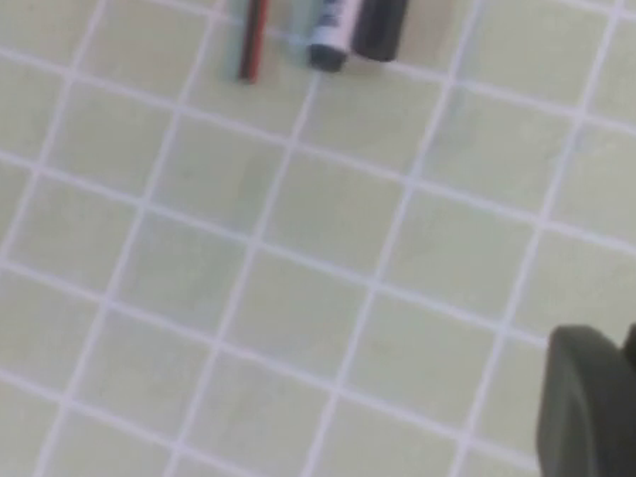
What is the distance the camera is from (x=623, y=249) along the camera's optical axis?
0.30 meters

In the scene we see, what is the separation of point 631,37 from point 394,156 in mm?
92

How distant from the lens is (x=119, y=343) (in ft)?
1.07

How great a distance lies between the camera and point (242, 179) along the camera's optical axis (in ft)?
1.07

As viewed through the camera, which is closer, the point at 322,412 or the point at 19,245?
the point at 322,412

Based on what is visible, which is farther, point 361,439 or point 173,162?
point 173,162

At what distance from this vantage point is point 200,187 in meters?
0.33

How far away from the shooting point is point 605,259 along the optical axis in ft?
0.99

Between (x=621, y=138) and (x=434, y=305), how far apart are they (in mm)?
88

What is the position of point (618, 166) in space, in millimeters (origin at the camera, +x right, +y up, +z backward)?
(105, 25, -306)

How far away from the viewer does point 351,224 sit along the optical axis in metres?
0.32

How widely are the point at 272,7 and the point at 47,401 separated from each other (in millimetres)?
176

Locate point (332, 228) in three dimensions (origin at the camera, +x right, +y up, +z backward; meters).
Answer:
(0.005, 0.004, -0.318)

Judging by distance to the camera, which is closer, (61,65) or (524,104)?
(524,104)

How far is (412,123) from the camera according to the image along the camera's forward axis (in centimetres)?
31.9

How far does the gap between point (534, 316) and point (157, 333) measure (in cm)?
13.8

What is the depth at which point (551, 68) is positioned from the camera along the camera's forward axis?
31.4 cm

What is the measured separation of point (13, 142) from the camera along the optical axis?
13.48 inches

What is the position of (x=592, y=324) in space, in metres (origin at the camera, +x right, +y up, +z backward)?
(0.094, -0.030, -0.300)

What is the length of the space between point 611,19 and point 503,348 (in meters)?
0.12
